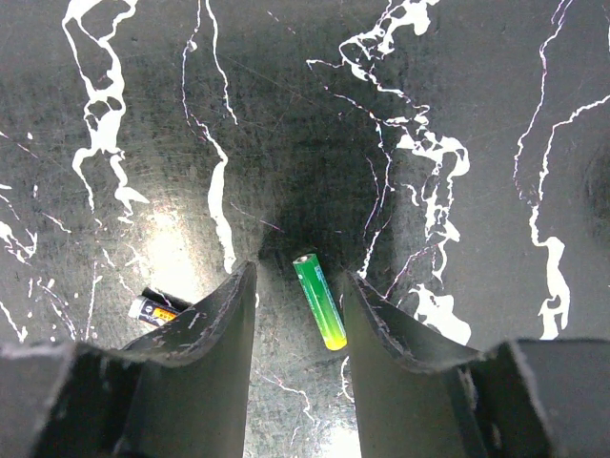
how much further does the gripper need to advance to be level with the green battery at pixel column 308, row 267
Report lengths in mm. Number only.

7

